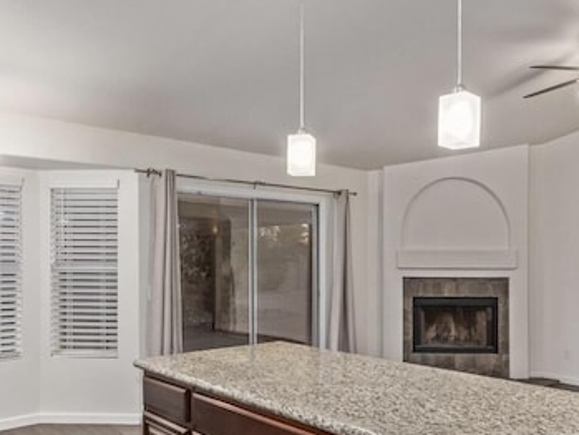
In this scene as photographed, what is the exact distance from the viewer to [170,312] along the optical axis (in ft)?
15.8

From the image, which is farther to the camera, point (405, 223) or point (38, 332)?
point (405, 223)

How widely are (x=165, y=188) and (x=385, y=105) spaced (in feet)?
6.71

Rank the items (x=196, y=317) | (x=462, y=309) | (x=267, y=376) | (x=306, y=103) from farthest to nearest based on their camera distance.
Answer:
(x=462, y=309), (x=196, y=317), (x=306, y=103), (x=267, y=376)

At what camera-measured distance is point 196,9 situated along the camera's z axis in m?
2.86

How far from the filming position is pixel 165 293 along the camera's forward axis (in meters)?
4.81

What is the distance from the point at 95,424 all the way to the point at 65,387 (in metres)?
0.42

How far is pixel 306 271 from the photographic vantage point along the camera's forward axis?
6511 mm

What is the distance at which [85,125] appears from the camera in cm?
465

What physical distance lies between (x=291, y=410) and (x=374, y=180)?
536 cm

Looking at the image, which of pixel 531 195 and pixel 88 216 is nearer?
pixel 88 216

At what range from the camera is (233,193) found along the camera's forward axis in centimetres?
569

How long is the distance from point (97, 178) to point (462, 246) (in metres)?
4.02

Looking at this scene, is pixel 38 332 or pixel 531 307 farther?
pixel 531 307

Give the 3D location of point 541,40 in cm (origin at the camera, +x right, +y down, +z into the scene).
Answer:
(163, -113, 359)

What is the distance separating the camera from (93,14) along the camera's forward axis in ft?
9.32

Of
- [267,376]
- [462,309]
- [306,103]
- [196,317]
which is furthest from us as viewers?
[462,309]

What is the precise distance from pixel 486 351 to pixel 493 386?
4369mm

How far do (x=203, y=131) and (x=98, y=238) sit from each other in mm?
1302

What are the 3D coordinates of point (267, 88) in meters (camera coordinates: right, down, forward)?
(-0.15, -0.91, 4.03)

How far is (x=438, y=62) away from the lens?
12.4ft

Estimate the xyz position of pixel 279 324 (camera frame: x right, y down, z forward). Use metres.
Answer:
(-0.11, 1.23, 6.18)

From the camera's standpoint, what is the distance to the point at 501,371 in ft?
19.6
